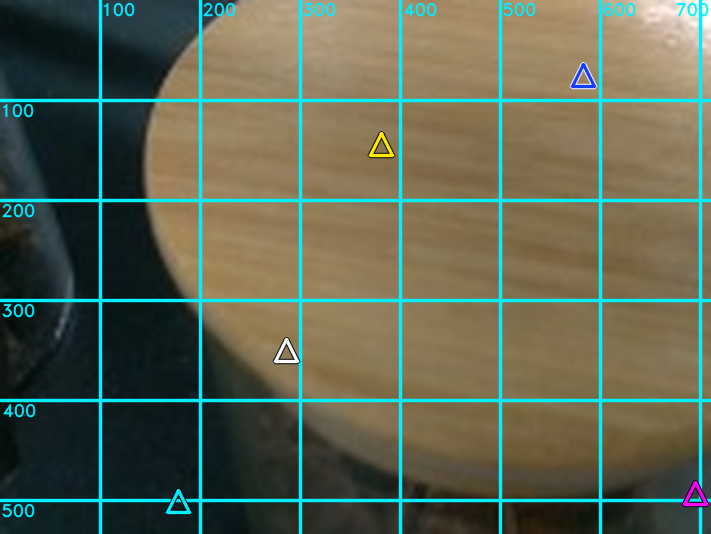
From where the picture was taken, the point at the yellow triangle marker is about 8 cm away.
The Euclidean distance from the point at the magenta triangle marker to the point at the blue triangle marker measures 4 cm.
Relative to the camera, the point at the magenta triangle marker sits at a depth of 8 cm.
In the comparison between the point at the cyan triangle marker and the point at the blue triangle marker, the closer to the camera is the point at the blue triangle marker.
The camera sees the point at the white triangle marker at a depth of 7 cm.
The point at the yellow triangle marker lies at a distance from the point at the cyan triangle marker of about 9 cm.
